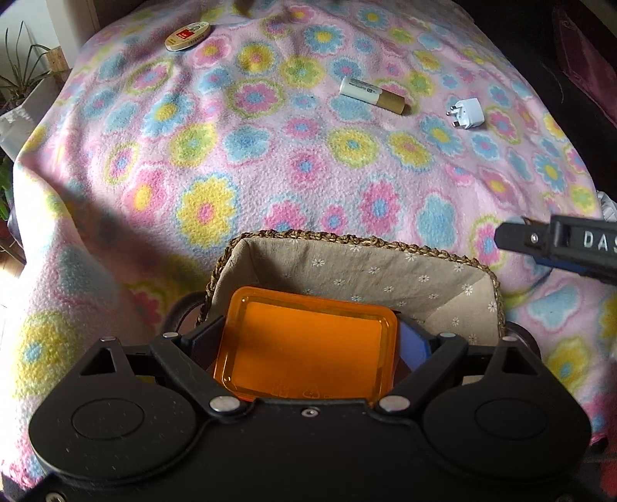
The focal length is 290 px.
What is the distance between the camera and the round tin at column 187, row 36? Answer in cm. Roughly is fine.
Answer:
30
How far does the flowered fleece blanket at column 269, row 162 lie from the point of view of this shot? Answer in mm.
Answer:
239
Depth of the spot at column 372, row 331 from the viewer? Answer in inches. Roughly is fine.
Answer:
5
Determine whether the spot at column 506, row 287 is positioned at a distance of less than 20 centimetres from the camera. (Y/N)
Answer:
N.
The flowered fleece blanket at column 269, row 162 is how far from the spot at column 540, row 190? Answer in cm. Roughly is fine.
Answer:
34
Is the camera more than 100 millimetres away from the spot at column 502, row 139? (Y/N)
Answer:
Y.
